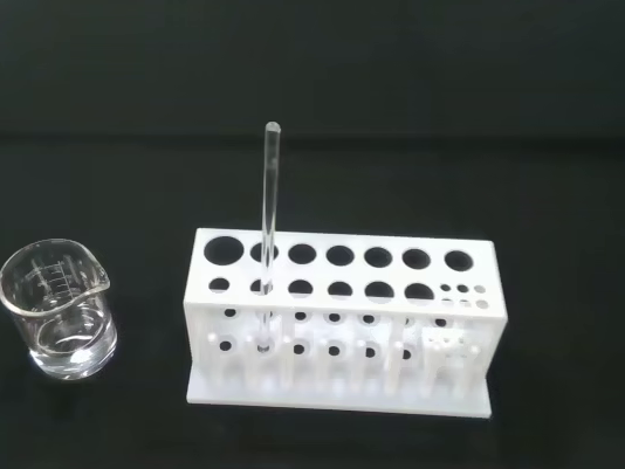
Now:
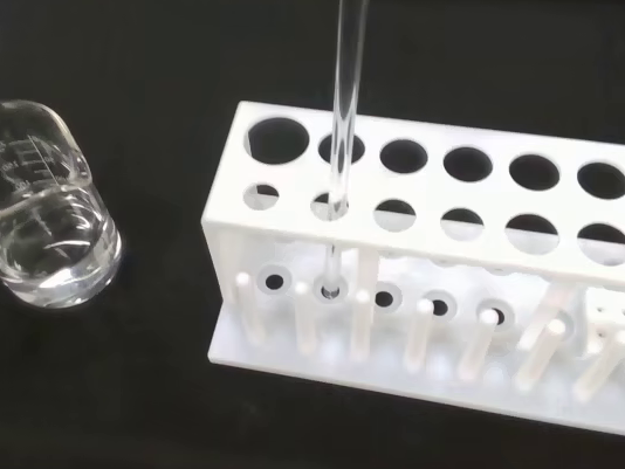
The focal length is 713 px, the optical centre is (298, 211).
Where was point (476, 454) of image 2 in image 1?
[365, 437]
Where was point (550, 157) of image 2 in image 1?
[386, 248]
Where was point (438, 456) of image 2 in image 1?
[341, 442]
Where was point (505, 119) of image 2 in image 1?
[366, 227]
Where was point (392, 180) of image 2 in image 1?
[297, 268]
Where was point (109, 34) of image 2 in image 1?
[86, 188]
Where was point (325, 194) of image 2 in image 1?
[259, 280]
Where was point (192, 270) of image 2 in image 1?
[168, 344]
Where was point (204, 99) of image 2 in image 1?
[161, 228]
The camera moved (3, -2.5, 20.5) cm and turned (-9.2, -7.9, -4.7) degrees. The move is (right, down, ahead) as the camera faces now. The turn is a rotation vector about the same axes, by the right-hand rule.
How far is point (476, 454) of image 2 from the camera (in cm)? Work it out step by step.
In image 1: (365, 437)
Lens distortion: small
With the camera's turn undone = (365, 437) rotated by (9.2, 7.9, 4.7) degrees = (448, 328)
Shift in y = 328 - 454 = -126 px
Pixels from centre = 328 - 211 = 117 px
Depth = (focal length × move down - pixels from centre × move ahead) / shift = (713 × (-2.5) - 117 × 20.5) / (-126) = (-1782.5 - 2398.5) / (-126) = -4181 / (-126) = 33.2 cm
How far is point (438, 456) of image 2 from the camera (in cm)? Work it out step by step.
In image 1: (341, 442)
Lens distortion: small
With the camera's turn undone = (341, 442) rotated by (9.2, 7.9, 4.7) degrees = (423, 330)
Shift in y = 330 - 456 = -126 px
Pixels from centre = 330 - 211 = 119 px
Depth = (focal length × move down - pixels from centre × move ahead) / shift = (713 × (-2.5) - 119 × 20.5) / (-126) = (-1782.5 - 2439.5) / (-126) = -4222 / (-126) = 33.5 cm
